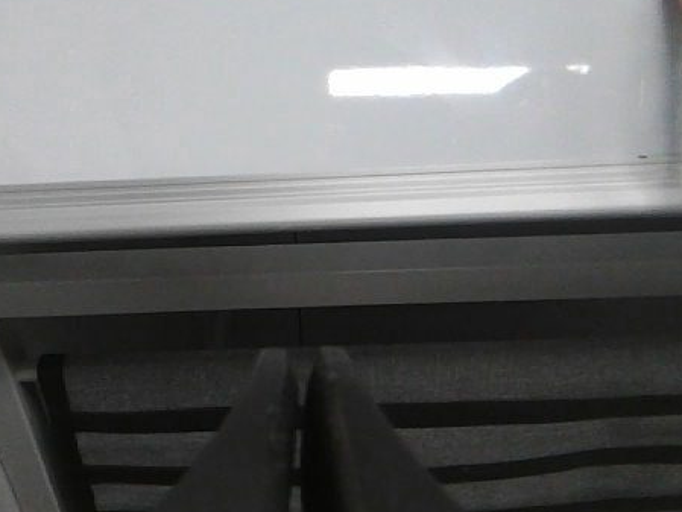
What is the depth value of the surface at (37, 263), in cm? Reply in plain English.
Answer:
The camera sees the surface at (37, 263) at a depth of 29.3 cm.
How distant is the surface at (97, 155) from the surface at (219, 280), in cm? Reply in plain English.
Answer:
The surface at (97, 155) lies at a distance from the surface at (219, 280) of about 7.5 cm.
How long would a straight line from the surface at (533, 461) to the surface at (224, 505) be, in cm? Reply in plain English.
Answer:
The surface at (533, 461) and the surface at (224, 505) sit about 34.2 cm from each other.
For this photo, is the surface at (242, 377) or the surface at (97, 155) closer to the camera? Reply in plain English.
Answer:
From the camera's viewpoint, the closer of the surface at (242, 377) and the surface at (97, 155) is the surface at (97, 155).
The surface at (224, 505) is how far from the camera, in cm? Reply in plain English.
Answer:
The z-distance from the camera to the surface at (224, 505) is 7.3 cm.
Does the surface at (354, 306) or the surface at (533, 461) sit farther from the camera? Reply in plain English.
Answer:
Ranking the surface at (354, 306) and the surface at (533, 461) by depth, the farther comes out as the surface at (533, 461).
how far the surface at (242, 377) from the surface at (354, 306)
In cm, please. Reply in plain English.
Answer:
The straight-line distance between the surface at (242, 377) and the surface at (354, 306) is 7.4 cm.
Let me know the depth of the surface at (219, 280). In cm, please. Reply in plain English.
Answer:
Along the camera's viewing axis, the surface at (219, 280) is 30.2 cm out.
